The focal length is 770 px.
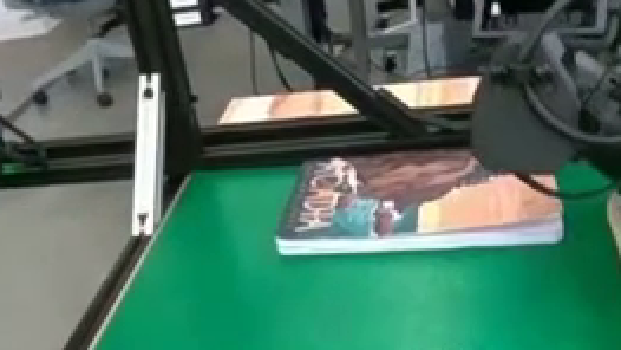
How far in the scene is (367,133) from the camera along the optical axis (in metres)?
0.744

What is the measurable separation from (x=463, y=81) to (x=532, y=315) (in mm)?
386

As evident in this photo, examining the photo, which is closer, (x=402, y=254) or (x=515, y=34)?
(x=515, y=34)

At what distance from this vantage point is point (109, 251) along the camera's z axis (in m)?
0.681

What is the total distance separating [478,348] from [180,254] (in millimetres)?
265

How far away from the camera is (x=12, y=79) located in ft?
11.870

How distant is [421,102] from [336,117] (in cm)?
9.5

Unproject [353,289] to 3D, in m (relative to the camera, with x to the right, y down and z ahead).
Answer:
(0.030, 0.083, 0.550)

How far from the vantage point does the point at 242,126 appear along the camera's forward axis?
80.2 centimetres

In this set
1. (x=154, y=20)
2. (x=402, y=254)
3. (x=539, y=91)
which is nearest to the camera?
(x=539, y=91)

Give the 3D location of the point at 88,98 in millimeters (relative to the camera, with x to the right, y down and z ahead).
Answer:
(-982, -334, 3405)

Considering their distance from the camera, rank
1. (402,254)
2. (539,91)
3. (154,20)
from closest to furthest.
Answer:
(539,91), (402,254), (154,20)

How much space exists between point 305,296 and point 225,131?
0.954 ft

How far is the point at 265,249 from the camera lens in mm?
616

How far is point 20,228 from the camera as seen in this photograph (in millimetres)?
2603

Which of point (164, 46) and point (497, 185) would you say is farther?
point (164, 46)

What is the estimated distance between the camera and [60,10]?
11.100 ft

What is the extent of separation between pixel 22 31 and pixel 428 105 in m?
3.601

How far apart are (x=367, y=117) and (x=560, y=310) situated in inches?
12.35

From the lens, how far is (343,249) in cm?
59.2

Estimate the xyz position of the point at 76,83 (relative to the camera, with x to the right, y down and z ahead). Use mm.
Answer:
(-1096, -420, 3611)

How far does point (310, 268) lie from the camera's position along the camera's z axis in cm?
58.2
